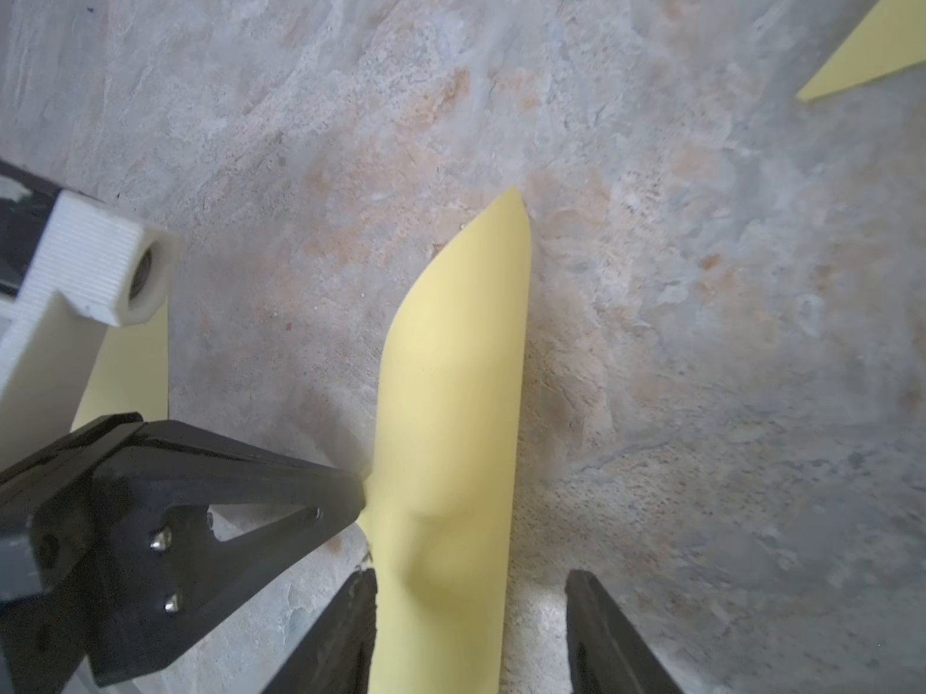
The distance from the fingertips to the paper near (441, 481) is 34 mm.
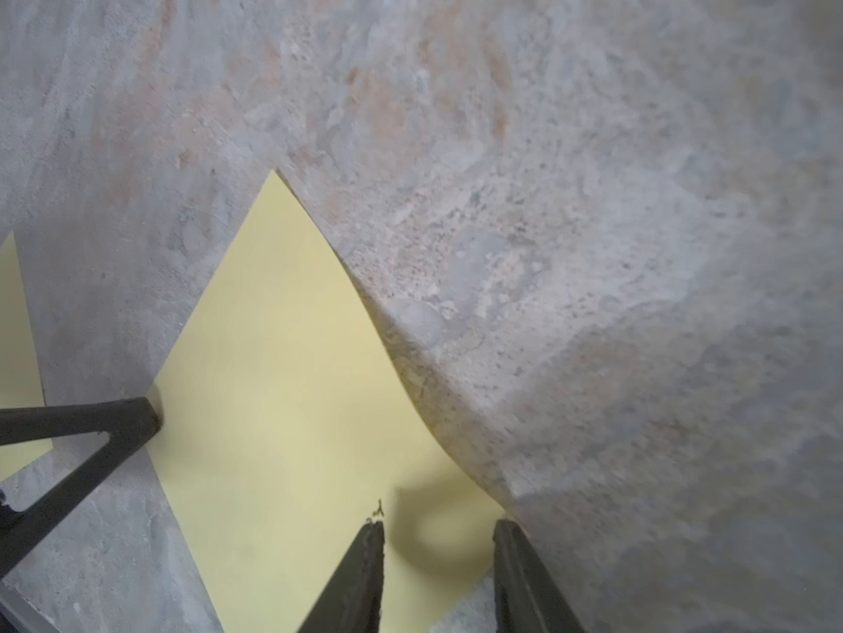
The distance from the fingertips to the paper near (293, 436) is 67 mm.
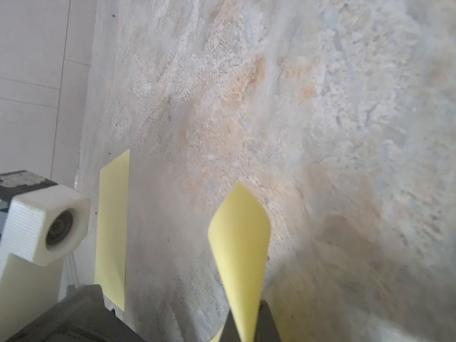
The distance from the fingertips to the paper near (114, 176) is 293 mm.
